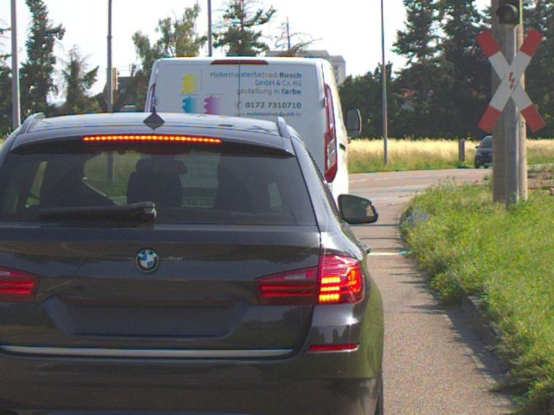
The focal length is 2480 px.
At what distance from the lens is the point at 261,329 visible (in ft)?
29.6

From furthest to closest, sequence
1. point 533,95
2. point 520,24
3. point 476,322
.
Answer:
point 520,24
point 533,95
point 476,322

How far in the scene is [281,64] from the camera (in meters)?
22.4

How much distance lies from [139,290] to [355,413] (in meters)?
0.97

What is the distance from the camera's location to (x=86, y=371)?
9.01 meters

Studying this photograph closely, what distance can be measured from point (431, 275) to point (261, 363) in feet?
43.7

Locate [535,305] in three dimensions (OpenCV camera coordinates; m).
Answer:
(1.64, 0.62, 15.86)

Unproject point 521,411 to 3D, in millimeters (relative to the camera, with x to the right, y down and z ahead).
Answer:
(1227, 1017, 12547)

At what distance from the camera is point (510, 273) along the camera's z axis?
18.4 metres

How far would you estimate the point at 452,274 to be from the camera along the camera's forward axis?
849 inches

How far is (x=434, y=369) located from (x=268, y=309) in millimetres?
5556

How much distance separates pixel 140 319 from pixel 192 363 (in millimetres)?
248

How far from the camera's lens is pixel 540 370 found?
1323 centimetres

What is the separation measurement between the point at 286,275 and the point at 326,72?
527 inches

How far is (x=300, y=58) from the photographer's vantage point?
22395mm

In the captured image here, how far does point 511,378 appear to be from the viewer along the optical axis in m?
14.0

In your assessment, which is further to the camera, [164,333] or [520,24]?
[520,24]

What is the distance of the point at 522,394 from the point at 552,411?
3.68ft

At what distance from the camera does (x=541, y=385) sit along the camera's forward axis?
512 inches

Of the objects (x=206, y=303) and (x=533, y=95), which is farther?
(x=533, y=95)

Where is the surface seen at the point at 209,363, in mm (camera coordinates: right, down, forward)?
(-246, 565, 9050)

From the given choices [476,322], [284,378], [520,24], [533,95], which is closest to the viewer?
[284,378]
